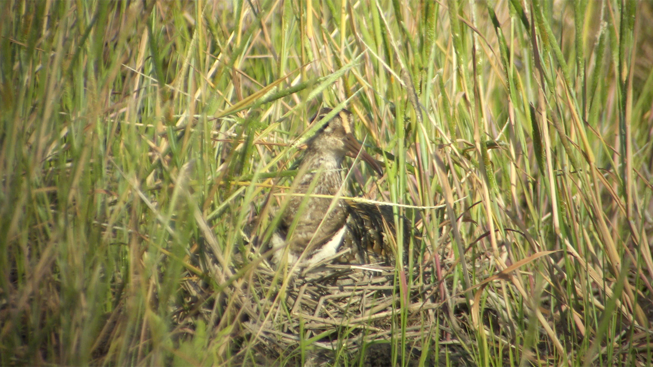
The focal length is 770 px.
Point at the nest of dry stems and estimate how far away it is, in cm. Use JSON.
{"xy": [328, 308], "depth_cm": 62.7}
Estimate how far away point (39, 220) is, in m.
0.504
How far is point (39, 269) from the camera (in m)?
0.475
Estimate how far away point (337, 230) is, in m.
0.697
